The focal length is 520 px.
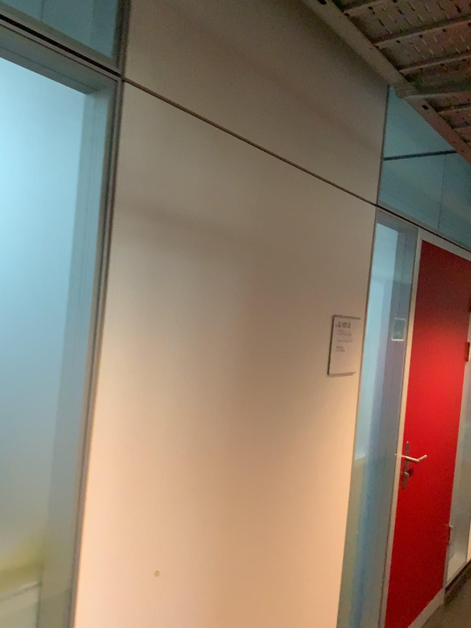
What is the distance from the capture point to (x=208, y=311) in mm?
1341

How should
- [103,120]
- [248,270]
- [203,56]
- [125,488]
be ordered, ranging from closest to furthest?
[103,120], [125,488], [203,56], [248,270]

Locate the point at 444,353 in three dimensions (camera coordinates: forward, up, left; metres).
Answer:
(2.78, -0.25, -1.11)

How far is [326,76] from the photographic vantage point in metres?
1.70

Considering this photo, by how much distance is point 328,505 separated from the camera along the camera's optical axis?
195 cm

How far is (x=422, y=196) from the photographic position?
3984 millimetres

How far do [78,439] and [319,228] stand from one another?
3.45 feet

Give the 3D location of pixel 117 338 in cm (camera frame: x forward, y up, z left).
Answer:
(111, -7, 25)

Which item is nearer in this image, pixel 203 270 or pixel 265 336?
pixel 203 270

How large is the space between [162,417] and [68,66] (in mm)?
772

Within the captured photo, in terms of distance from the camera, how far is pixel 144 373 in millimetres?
1183

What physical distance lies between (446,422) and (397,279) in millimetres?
986

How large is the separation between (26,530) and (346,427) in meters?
1.24

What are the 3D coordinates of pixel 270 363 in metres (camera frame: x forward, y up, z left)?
(1.57, -0.17, -0.11)

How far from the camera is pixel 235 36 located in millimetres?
1341

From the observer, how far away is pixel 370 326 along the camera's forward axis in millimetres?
2385

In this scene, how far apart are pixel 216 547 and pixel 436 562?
226 centimetres

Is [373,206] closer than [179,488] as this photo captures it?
No

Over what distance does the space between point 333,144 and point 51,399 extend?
1234 millimetres

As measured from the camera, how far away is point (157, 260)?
3.90ft

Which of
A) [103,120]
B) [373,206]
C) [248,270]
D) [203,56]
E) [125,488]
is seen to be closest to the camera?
[103,120]

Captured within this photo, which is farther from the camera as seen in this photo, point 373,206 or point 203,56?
point 373,206

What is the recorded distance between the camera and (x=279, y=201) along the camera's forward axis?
60.9 inches
